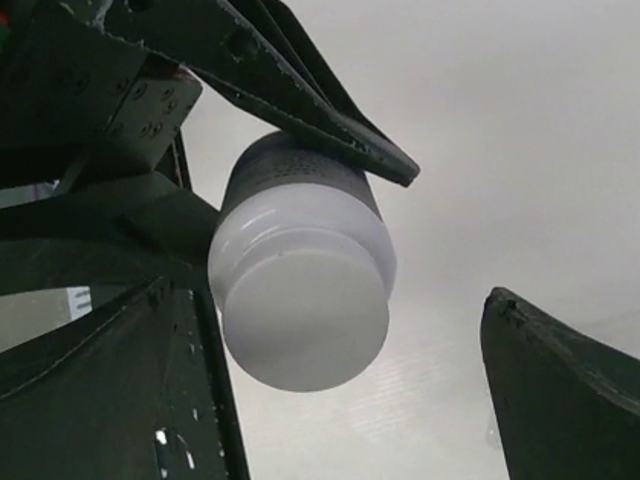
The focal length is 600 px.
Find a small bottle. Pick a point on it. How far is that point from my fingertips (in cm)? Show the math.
Where the fingertips would meet: at (325, 296), depth ~ 14.9 cm
Small bottle: at (301, 256), depth ~ 13.3 cm
Ahead = object depth - fingertip depth = 13.3 - 14.9 = -1.6 cm
Right of the fingertips ~ -0.5 cm
Down from the fingertips ~ -1.1 cm
Distance = sqrt(ahead**2 + right**2 + down**2) = sqrt((-1.6)**2 + (-0.5)**2 + (-1.1)**2) = 2.0 cm
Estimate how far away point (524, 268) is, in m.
0.45
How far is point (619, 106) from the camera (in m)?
0.45
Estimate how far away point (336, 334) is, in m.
0.14
